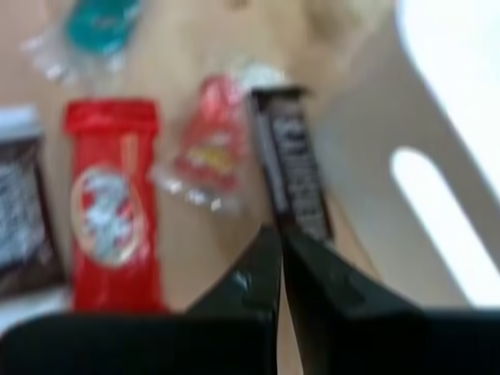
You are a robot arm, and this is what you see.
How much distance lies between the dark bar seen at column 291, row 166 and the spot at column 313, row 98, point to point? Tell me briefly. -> Somewhere around 42mm.
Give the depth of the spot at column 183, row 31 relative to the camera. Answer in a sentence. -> I'd estimate 161mm.
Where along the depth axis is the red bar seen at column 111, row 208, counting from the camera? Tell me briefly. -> Around 127mm.
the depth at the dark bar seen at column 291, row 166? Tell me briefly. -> Roughly 148mm from the viewpoint.
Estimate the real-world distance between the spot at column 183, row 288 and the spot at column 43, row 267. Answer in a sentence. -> It comes to 51mm.
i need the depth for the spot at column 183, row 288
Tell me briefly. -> About 135mm from the camera.
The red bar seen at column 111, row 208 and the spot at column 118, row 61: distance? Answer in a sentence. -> It comes to 68mm.
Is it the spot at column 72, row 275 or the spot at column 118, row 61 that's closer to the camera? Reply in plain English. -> The spot at column 72, row 275, by the look of it.
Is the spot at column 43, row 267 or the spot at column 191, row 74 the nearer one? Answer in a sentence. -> The spot at column 43, row 267 is nearer.
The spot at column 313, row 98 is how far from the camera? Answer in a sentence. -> The camera is 168mm from the spot at column 313, row 98.
